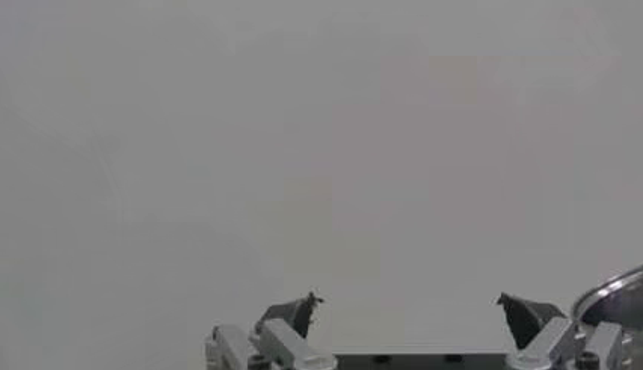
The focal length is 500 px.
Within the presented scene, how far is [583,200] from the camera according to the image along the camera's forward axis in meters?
0.679

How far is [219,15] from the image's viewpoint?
28.89 inches

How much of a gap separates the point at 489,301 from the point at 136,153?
551 millimetres

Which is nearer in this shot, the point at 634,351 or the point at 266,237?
the point at 634,351

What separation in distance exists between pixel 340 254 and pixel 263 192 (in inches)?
5.55

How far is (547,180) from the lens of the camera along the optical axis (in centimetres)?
68.3

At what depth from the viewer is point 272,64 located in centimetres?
72.4

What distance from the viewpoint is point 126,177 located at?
75.3 cm

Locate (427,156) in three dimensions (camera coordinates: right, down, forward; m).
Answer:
(0.153, -0.041, 0.699)

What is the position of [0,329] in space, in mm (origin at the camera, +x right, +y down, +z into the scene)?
(-467, 213, 782)

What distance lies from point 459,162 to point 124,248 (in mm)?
498

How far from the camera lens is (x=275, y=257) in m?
0.724

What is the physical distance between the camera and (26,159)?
77.3 cm

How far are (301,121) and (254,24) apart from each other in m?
0.152

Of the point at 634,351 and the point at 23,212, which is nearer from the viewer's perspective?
the point at 634,351

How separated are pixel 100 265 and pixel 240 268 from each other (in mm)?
205

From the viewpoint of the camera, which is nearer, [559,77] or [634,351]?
[634,351]

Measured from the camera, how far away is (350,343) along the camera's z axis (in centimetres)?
71.1

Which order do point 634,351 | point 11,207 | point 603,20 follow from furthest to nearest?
point 11,207
point 603,20
point 634,351

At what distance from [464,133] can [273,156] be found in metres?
0.273

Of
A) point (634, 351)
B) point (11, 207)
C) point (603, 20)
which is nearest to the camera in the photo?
point (634, 351)

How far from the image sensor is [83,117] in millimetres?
761

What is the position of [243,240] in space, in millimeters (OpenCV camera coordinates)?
(-109, 80, 730)
